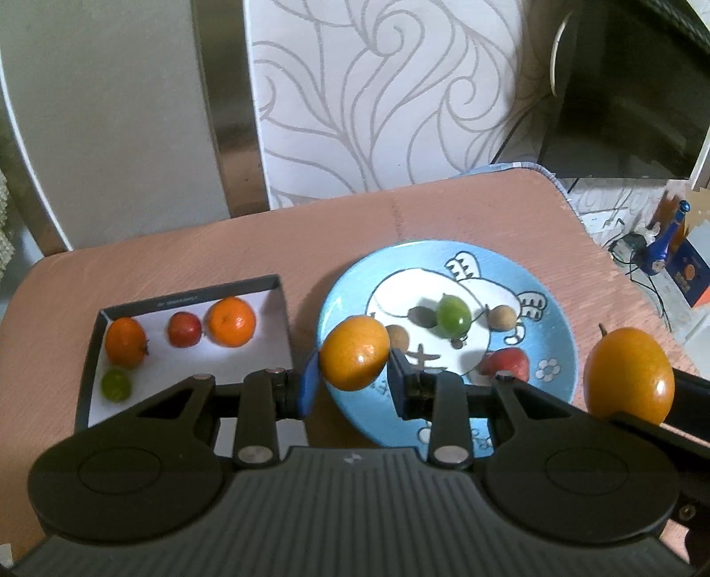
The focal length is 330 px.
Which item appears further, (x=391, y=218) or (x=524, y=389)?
(x=391, y=218)

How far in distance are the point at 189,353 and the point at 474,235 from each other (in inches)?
12.59

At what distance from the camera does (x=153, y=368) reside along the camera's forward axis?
236mm

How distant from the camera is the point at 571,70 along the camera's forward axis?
35.7 cm

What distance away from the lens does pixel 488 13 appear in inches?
13.94

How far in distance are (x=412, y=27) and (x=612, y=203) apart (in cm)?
82.9

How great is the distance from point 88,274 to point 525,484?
0.461 m

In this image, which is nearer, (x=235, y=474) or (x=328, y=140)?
(x=235, y=474)

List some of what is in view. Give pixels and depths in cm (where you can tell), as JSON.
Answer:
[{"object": "pinkish table", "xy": [444, 209], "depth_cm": 39.8}, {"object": "black box", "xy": [284, 311], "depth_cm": 25.2}, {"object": "blue plate", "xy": [559, 329], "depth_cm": 23.8}, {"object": "green fruit", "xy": [116, 385], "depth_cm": 20.5}, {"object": "red fruit", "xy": [508, 363]}, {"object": "yellow-orange fruit", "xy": [354, 353], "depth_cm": 13.5}]

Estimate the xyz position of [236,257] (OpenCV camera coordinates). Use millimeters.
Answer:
(-125, -23, 336)

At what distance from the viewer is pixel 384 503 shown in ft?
0.158

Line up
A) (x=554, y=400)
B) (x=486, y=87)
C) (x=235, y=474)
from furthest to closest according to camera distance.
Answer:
(x=486, y=87)
(x=554, y=400)
(x=235, y=474)

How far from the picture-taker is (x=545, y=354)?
0.238 m

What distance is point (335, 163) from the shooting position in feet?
1.615

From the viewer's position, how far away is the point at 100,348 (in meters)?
0.220

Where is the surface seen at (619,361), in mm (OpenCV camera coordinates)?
(73, 23, 67)

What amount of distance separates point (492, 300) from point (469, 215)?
14.6cm

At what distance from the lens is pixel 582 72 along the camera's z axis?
360 mm
